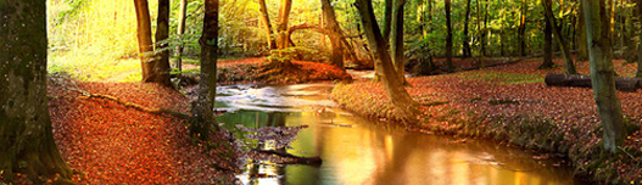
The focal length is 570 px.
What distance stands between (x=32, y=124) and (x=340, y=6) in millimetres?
29369

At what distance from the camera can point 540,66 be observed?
23.7 metres

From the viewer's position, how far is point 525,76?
21044mm

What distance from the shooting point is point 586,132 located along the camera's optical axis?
10525mm

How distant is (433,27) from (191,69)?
12442mm

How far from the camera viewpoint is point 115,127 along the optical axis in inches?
380

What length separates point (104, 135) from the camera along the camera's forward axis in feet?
29.2

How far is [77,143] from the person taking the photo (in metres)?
8.03

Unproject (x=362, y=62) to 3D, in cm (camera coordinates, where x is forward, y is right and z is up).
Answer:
(3314, 247, 175)

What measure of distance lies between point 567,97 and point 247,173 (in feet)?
27.6

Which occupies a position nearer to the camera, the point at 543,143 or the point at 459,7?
the point at 543,143

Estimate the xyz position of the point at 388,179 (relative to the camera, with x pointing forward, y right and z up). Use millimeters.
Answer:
(10092, 1200, -1530)

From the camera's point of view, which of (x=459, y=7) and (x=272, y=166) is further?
(x=459, y=7)

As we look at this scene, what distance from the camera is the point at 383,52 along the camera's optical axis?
14.1m

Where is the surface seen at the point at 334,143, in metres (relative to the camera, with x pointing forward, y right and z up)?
(13.11, 0.33, -1.15)

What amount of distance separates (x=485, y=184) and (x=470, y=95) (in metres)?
6.90

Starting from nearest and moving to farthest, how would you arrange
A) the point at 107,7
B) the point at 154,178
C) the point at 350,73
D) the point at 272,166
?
the point at 154,178 < the point at 272,166 < the point at 350,73 < the point at 107,7

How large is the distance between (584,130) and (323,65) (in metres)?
19.7

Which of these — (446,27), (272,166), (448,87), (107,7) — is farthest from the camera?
(107,7)

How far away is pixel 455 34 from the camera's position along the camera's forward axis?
99.6 ft

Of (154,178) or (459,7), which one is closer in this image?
(154,178)

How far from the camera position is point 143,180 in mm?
7175

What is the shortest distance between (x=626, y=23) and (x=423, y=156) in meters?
26.0
